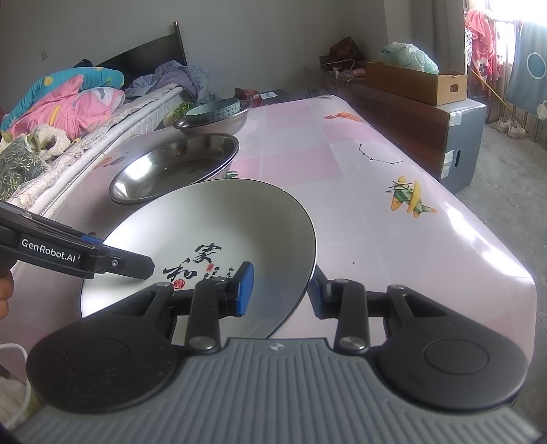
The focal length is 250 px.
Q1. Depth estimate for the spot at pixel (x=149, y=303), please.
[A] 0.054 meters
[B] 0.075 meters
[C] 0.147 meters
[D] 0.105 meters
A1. B

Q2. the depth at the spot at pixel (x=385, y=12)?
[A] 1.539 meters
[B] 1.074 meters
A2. B

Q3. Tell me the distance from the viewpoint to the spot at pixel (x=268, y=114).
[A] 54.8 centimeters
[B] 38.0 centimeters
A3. A

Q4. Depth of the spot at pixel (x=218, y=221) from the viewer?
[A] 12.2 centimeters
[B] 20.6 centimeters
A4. B

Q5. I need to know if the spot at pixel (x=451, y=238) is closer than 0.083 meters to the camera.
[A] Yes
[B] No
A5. B

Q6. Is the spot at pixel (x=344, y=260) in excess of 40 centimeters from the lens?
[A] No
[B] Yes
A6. A

